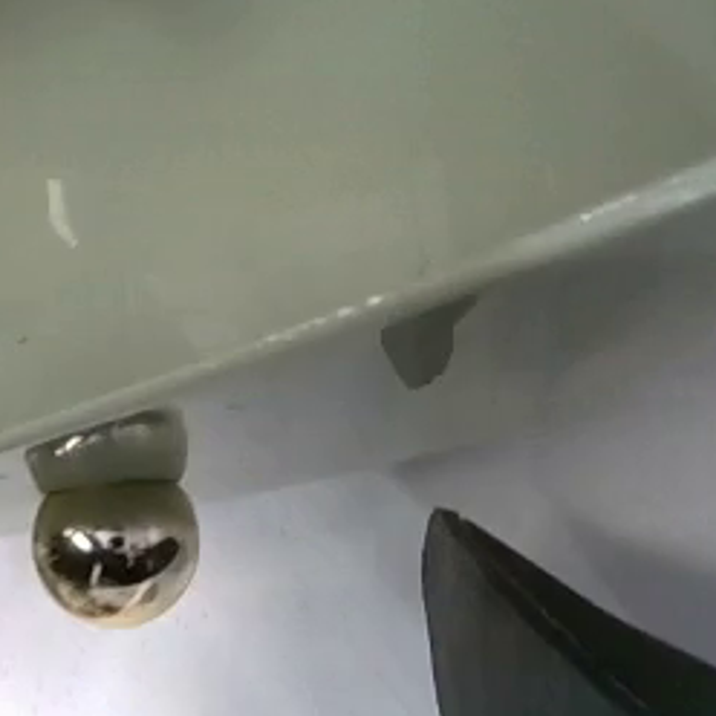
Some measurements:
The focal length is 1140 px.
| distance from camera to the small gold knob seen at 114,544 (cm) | 15 |
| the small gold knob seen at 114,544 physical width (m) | 0.02 |
